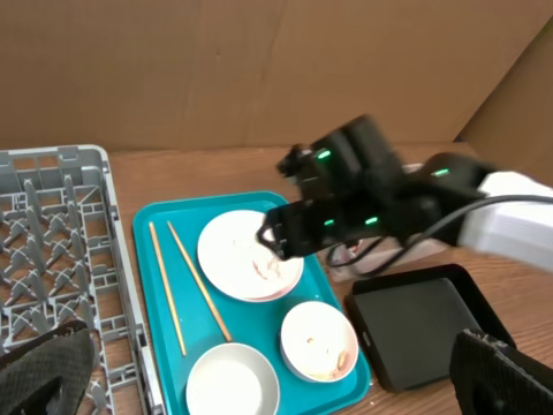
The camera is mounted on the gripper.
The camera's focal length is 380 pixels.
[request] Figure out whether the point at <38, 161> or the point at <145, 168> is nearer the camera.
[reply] the point at <38, 161>
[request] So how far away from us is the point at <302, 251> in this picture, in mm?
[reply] 445 millimeters
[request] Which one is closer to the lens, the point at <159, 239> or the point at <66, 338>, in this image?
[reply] the point at <66, 338>
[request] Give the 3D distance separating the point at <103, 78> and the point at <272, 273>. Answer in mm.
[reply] 431 millimeters
